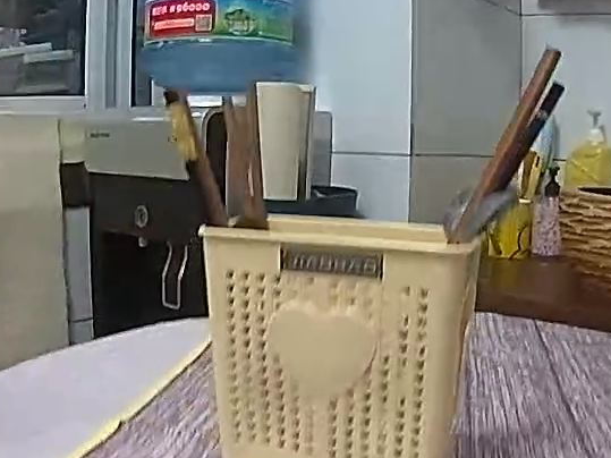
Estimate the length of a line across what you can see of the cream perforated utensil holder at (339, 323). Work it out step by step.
Real size ≈ 13.2 cm
Edge pixels: (213, 356), (459, 381)
Size in the image = √((459 - 213)² + (381 - 356)²) = 247 px
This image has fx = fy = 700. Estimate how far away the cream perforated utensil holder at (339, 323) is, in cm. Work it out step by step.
Distance from the camera = focal length · real size / size in the image = 700 · 13.2 / 247 = 37.4 cm
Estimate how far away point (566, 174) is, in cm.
123.0
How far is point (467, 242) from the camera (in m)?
0.344
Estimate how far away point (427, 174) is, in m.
1.121
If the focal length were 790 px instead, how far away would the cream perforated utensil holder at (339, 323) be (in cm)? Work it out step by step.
Distance from the camera = focal length · real size / size in the image = 790 · 13.2 / 247 = 42.2 cm
